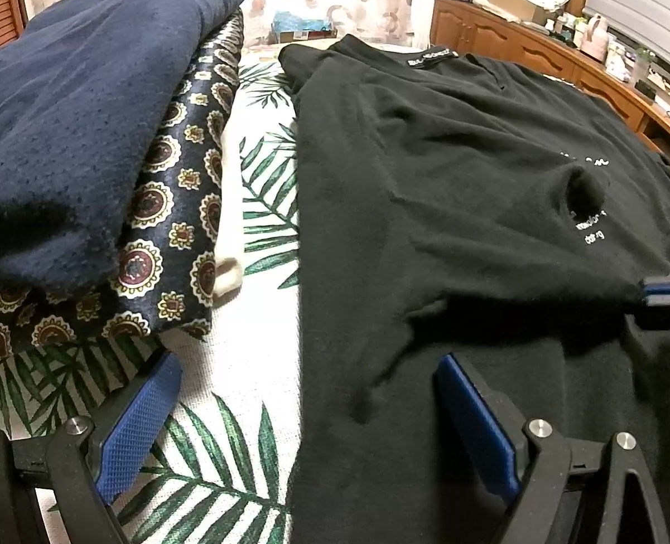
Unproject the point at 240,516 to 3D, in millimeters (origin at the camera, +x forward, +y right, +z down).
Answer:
(85, -28, 76)

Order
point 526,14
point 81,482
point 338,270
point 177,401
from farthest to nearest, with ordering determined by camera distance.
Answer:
point 526,14 → point 338,270 → point 177,401 → point 81,482

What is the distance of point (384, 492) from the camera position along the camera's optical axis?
0.297ft

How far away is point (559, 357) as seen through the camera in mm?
119

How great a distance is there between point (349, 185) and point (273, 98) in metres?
0.129

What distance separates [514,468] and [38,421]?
159 mm

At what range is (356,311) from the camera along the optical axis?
0.126 meters

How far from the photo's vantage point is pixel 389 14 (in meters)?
1.624

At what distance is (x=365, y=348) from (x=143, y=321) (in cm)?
7.2

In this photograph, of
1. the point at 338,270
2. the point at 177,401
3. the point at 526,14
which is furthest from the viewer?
the point at 526,14

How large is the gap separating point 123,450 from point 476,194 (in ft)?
0.615

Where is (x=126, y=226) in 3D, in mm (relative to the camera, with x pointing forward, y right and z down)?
(87, -61, -13)

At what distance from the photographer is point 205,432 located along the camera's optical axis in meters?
0.102

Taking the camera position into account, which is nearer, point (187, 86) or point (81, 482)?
point (81, 482)

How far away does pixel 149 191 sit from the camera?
9.4 centimetres

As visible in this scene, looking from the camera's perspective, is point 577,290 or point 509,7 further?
point 509,7

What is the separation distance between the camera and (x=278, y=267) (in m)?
0.148

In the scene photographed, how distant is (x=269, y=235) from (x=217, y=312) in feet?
0.150

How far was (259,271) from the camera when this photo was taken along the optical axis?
0.478ft

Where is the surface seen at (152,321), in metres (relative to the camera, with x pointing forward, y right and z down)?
(0.082, -0.048, 0.013)

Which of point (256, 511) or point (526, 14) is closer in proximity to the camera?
point (256, 511)

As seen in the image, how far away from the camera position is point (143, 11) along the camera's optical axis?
102 mm

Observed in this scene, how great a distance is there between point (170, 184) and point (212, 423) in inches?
3.16
